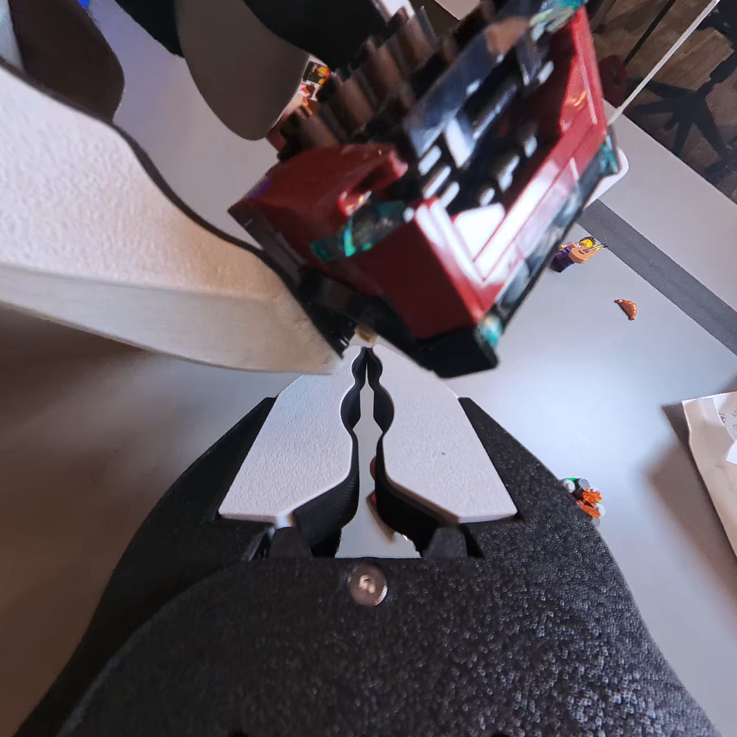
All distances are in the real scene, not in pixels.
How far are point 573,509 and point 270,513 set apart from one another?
0.207 feet

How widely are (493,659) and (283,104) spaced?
0.124 m

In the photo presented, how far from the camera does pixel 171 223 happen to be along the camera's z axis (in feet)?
0.128

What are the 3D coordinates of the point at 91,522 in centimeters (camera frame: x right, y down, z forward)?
(-14.6, 8.1, 16.3)

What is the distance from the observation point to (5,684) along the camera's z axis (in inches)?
5.50

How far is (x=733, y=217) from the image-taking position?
340mm

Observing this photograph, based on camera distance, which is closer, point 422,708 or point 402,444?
point 422,708

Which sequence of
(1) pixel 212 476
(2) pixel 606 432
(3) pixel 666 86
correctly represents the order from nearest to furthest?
(1) pixel 212 476
(2) pixel 606 432
(3) pixel 666 86

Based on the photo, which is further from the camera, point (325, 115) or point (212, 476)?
point (212, 476)

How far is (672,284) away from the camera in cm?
29.2

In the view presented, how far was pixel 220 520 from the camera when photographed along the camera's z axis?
6.3 cm

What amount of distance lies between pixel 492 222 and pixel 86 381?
0.235m

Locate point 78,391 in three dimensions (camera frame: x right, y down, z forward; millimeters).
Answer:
(-170, 14, 182)

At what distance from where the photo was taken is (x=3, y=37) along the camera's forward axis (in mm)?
63

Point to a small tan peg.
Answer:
(365, 337)

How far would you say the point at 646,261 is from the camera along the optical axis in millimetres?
295

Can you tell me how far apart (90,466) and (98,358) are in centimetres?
6.4

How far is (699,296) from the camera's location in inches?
11.52
